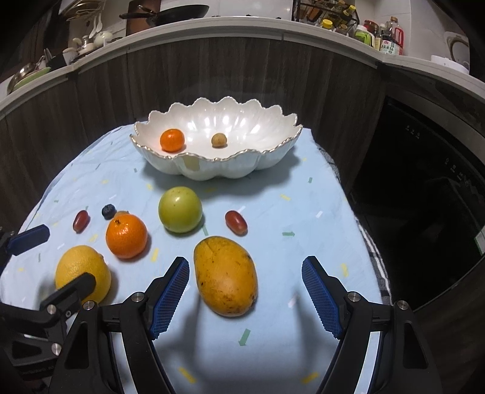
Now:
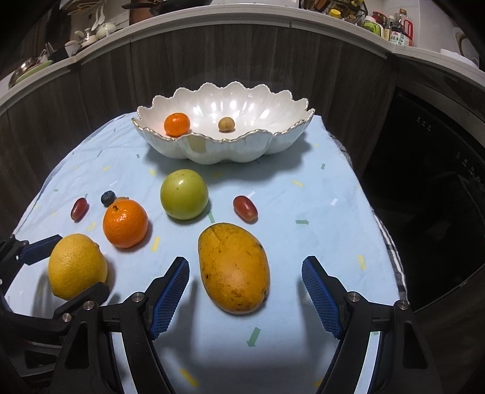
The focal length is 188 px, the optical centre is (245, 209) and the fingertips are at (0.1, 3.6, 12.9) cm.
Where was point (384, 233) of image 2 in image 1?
[369, 241]
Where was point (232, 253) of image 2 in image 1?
[224, 263]
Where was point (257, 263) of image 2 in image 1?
[246, 272]
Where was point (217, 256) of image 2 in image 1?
[211, 266]
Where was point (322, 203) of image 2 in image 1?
[308, 216]
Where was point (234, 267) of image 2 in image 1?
[225, 275]
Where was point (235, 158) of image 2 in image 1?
[226, 175]
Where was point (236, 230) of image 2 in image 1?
[228, 243]
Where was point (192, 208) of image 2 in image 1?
[188, 222]
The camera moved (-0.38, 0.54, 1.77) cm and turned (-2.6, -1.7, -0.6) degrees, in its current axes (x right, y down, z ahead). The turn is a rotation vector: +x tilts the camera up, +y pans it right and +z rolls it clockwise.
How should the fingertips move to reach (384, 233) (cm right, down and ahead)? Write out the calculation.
In image 1: (369, 241)
Lens distortion: too large to triangulate
Depth: about 17.8 cm
Right of the camera: about 16.8 cm
Down from the camera: about 2.9 cm
From the fingertips = (right, down, depth) - fingertips = (16.8, 2.9, 17.8) - (0.1, 3.6, 12.9) = (16.7, -0.7, 4.9) cm
Between the fingers? no
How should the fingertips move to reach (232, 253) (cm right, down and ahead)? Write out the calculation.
In image 1: (224, 263)
Lens distortion: small
Corrected for the turn = (224, 263) rotated by (2.6, 1.7, 0.6) degrees = (229, 254)
Disparity in x = 229 - 232 = -3 px, too small to triangulate
Depth: about 12.0 cm
Right of the camera = (x - centre x) * depth / focal length = (232 - 245) * 12.0 / 188 = -0.8 cm
Down from the camera = (y - centre y) * depth / focal length = (253 - 209) * 12.0 / 188 = 2.8 cm
From the fingertips = (right, down, depth) - fingertips = (-0.8, 2.8, 12.0) - (0.1, 3.6, 12.9) = (-0.9, -0.8, -0.9) cm
Between the fingers? yes
